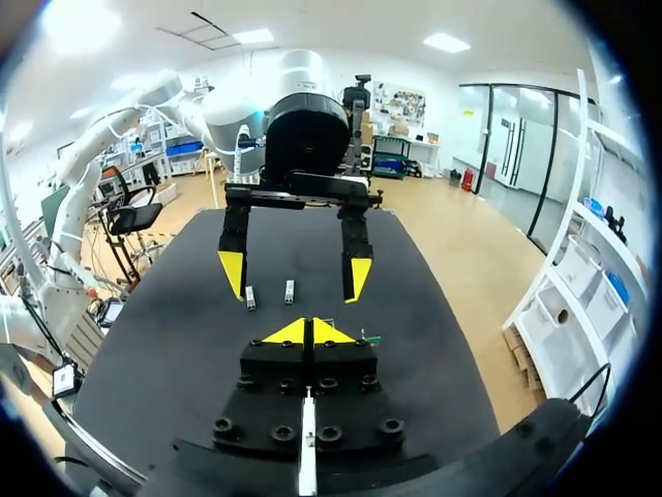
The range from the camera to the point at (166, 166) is 347.2 cm.
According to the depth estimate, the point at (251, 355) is 7.1 cm from the camera.
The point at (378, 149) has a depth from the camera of 370.6 cm.
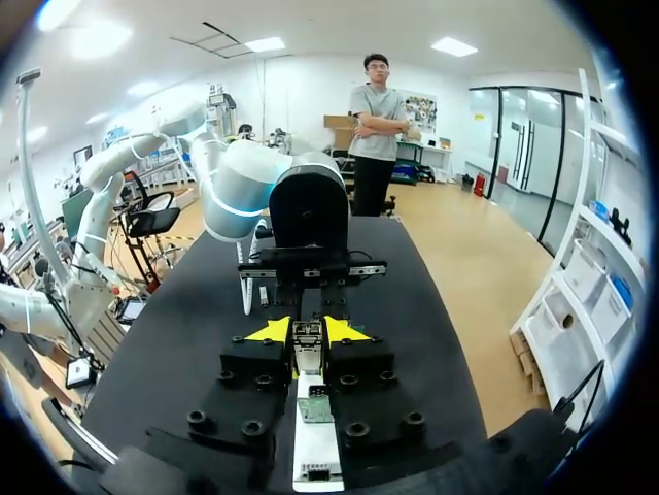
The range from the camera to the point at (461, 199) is 298.1 cm.
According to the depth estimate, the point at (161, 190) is 352.0 cm from the camera.
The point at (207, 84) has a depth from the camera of 307.4 cm.
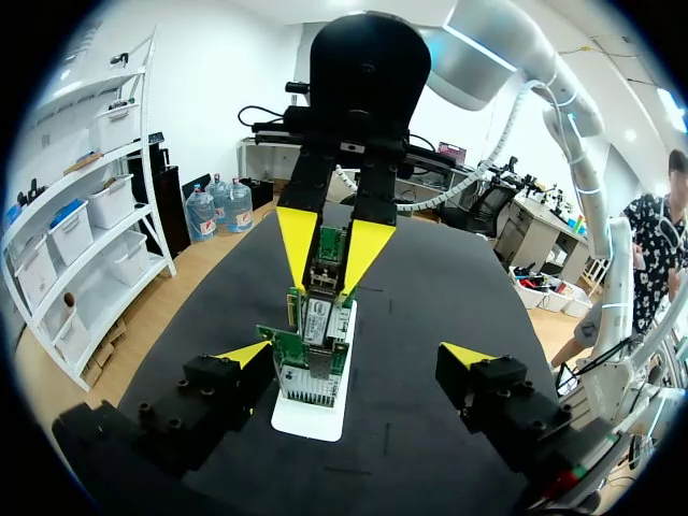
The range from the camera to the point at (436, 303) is 40.4 cm.
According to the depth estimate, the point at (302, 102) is 263.5 cm from the camera.
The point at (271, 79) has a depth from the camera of 214.6 cm.
